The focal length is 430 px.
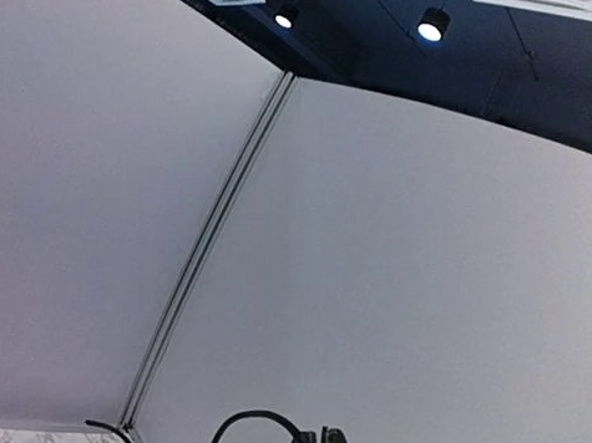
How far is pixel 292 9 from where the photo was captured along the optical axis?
2.787 meters

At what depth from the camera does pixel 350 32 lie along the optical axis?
10.007 ft

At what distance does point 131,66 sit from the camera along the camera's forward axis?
2.400 ft

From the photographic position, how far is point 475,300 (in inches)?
21.56

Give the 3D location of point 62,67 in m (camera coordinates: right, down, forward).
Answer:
(-0.410, -0.270, 0.647)

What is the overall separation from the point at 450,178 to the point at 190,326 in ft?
2.087

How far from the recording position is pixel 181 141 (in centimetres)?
85.7

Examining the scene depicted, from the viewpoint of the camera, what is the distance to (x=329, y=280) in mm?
721

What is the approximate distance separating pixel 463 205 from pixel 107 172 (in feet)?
2.092

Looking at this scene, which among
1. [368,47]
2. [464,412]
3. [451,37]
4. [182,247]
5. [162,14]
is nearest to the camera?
[464,412]

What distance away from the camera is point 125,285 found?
0.879 metres

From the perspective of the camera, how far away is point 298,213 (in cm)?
81.6

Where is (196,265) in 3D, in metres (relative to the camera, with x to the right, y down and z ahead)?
(-0.229, 0.100, 0.964)

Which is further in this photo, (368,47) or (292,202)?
(368,47)

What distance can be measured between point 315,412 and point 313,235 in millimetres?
310

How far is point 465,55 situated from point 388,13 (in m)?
0.595

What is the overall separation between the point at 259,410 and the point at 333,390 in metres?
0.168

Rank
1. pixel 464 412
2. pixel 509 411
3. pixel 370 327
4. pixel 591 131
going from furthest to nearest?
pixel 591 131 > pixel 370 327 > pixel 464 412 > pixel 509 411

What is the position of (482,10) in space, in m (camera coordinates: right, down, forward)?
(1.054, -1.215, 2.092)

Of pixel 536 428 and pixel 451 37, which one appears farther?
pixel 451 37

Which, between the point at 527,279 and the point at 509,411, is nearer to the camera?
the point at 509,411

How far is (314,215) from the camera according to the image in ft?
2.579

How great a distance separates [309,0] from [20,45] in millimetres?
2665
